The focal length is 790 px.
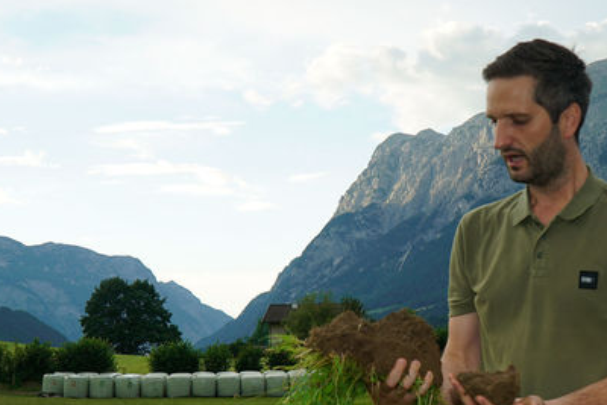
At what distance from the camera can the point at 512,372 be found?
10.2ft

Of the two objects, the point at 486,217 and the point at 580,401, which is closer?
the point at 580,401

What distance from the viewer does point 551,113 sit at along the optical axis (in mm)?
3384

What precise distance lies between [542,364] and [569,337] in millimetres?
168

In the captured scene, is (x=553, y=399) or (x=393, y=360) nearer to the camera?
(x=553, y=399)

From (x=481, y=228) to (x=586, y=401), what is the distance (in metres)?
1.16

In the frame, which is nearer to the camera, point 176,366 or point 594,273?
point 594,273

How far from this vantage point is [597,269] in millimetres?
3168

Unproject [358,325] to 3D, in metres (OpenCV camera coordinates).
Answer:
(0.30, 0.65, 4.14)

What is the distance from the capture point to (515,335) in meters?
3.38

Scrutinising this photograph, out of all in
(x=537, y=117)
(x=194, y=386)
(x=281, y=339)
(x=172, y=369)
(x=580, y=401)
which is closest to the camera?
(x=580, y=401)

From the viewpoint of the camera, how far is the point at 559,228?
11.1 feet

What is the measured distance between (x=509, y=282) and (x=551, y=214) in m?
0.36

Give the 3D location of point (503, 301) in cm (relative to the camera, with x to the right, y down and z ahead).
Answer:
(90, 45, 347)

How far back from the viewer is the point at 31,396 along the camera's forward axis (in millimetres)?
56187

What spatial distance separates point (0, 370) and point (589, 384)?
66.8 metres

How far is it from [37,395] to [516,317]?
6038 centimetres

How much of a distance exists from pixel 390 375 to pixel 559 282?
0.97 m

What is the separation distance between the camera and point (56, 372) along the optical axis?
6456 cm

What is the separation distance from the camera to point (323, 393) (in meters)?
4.31

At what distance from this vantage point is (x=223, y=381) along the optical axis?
5648 cm

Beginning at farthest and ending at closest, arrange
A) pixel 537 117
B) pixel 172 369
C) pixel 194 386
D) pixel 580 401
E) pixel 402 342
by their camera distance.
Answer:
pixel 172 369 → pixel 194 386 → pixel 402 342 → pixel 537 117 → pixel 580 401

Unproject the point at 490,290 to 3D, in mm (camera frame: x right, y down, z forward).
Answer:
(859, 403, 3528)
